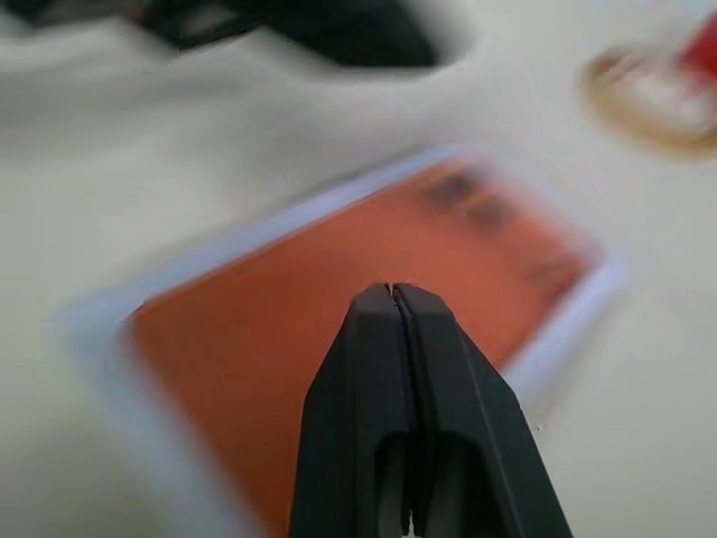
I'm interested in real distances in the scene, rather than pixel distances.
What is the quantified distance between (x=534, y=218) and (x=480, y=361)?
18.8cm

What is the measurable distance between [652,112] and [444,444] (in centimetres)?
36.3

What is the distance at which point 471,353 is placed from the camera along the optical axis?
7.0 centimetres

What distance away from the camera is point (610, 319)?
0.205 m

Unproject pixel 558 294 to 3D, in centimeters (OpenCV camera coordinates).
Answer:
(9.7, 1.2, 20.7)

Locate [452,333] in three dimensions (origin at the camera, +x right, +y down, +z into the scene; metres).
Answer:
(0.016, 0.011, 0.073)

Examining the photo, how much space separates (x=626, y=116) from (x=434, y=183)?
18.5 cm

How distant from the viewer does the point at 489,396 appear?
65 millimetres

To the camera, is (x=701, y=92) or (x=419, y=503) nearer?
(x=419, y=503)

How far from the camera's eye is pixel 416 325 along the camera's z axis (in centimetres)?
7.4

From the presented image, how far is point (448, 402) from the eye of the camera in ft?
0.201

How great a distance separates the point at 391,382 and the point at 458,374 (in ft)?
0.034

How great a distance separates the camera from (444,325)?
7.4 centimetres

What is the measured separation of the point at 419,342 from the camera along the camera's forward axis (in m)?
0.070

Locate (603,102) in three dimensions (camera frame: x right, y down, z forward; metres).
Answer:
(0.185, -0.122, 0.322)

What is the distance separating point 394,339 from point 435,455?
19mm

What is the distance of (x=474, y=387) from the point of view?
6.5cm

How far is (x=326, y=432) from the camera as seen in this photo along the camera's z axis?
6.0cm
